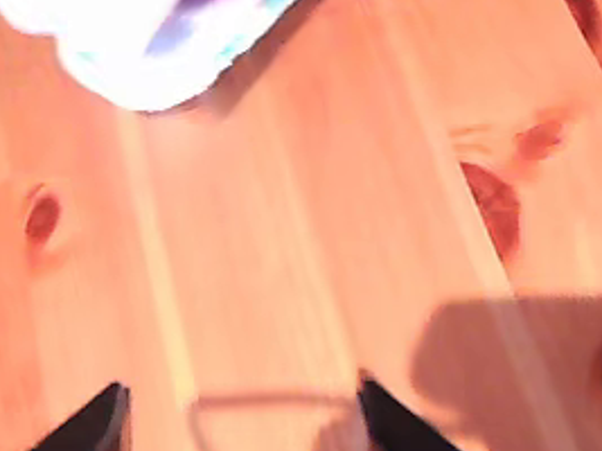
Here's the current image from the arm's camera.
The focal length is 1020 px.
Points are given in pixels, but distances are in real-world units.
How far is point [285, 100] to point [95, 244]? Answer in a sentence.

The vector from point [285, 100] to point [95, 244] has a length of 7.7 cm.

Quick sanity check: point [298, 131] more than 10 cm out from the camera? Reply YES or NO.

YES.

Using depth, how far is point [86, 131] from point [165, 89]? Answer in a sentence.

A straight line from point [86, 131] to point [165, 89] would be 4.2 cm long.

